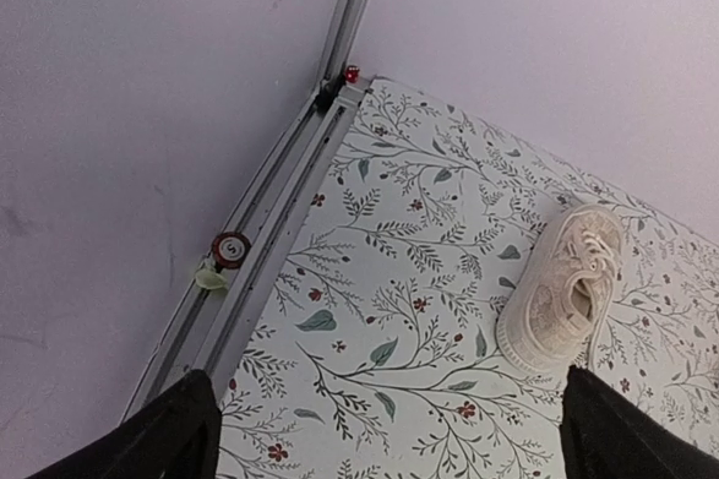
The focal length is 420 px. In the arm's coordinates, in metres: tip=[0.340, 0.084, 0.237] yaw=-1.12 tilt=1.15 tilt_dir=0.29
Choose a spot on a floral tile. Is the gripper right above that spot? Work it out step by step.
Floral tile: at (374, 379)
Going straight down, the gripper lands at: (289, 444)
Offset right in the image ~ 0.065 m
Offset up in the image ~ 0.060 m
Image right, in the arm's axes = (cos(yaw), sin(yaw)) = (cos(-1.12), sin(-1.12)) = (0.436, -0.900)
Image up, in the arm's axes = (-sin(yaw), cos(yaw)) = (0.900, 0.436)
Move = offset right * image right + offset up * image up = 0.065 * (0.436, -0.900) + 0.060 * (0.900, 0.436) = (0.082, -0.032) m
New position = tip + move = (0.340, 0.084) + (0.082, -0.032) = (0.422, 0.052) m
Length of the move = sqrt(0.082**2 + (-0.032)**2) = 0.088 m
Lined up (within 0.02 m)? 0.088 >= 0.02, so no
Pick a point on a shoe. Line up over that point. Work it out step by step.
Shoe: at (561, 299)
Going straight down, the gripper lands at: (289, 444)
Offset right in the image ~ 0.210 m
Offset up in the image ~ 0.115 m
Image right, in the arm's axes = (cos(yaw), sin(yaw)) = (cos(-1.12), sin(-1.12)) = (0.436, -0.900)
Image up, in the arm's axes = (-sin(yaw), cos(yaw)) = (0.900, 0.436)
Move = offset right * image right + offset up * image up = 0.210 * (0.436, -0.900) + 0.115 * (0.900, 0.436) = (0.195, -0.139) m
New position = tip + move = (0.340, 0.084) + (0.195, -0.139) = (0.535, -0.055) m
Length of the move = sqrt(0.195**2 + (-0.139)**2) = 0.239 m
Lined up before the move (within 0.02 m)? 0.239 >= 0.02, so no
